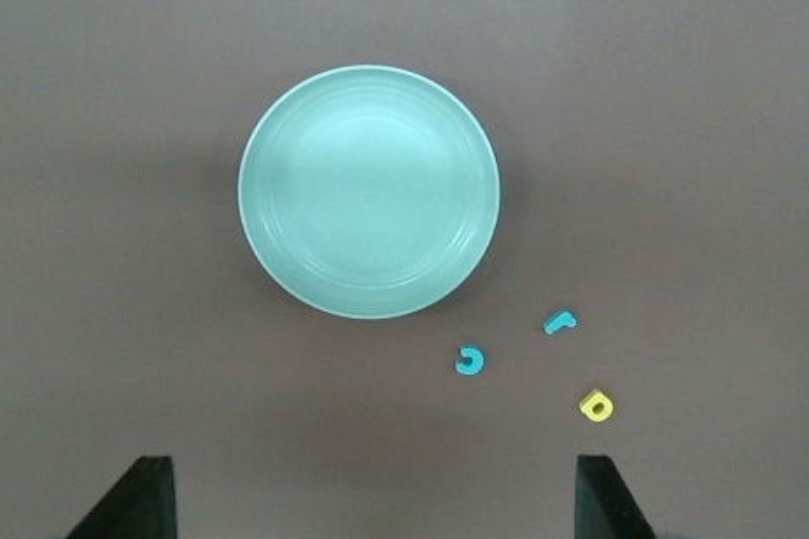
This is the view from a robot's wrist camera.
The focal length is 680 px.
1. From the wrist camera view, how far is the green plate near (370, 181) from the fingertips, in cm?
38.2 centimetres
